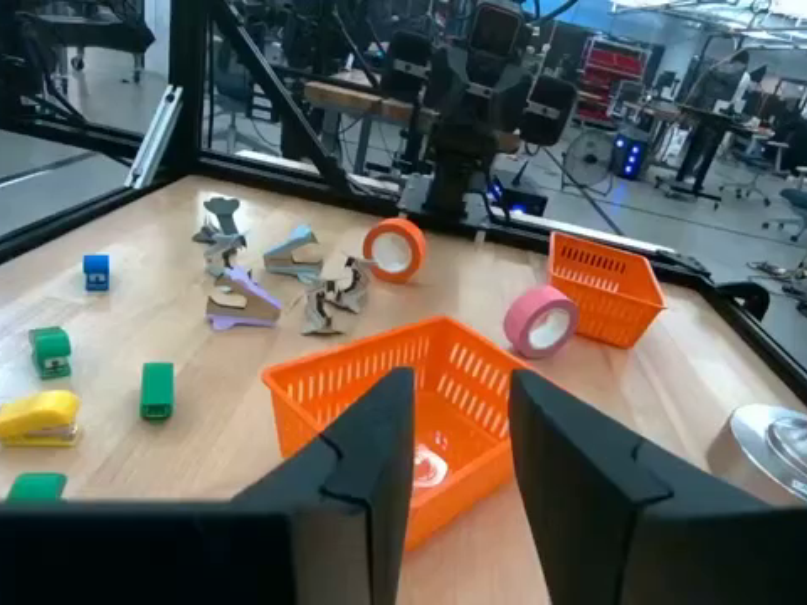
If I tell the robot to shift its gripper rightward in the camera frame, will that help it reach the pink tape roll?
yes
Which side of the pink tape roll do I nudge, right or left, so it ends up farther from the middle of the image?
left
